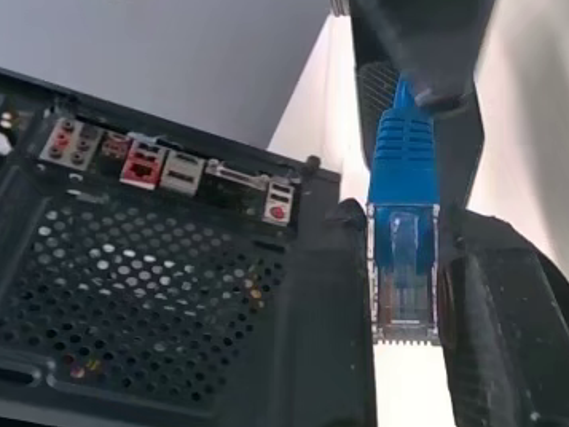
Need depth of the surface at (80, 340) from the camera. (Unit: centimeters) Looks like 29.1 centimeters.
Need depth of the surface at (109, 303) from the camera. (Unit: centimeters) Looks like 30.5 centimeters.
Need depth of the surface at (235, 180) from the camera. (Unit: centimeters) Looks like 38.0 centimeters.
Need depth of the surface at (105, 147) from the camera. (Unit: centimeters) Looks like 36.3 centimeters.
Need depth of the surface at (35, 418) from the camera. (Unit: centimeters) Looks like 27.2 centimeters.
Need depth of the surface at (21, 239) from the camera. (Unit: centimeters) Looks like 31.1 centimeters.
